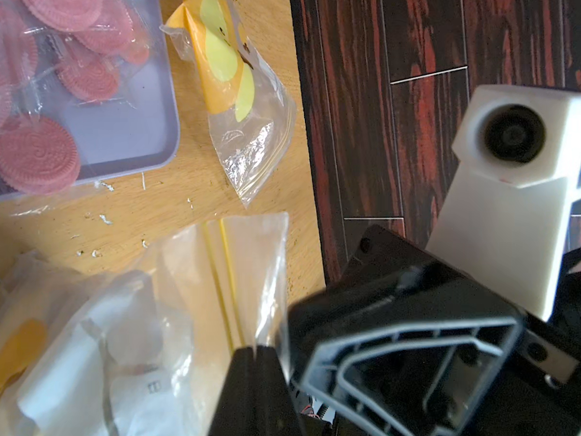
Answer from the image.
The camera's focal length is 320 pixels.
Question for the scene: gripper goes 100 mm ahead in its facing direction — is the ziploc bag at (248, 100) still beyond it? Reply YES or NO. YES
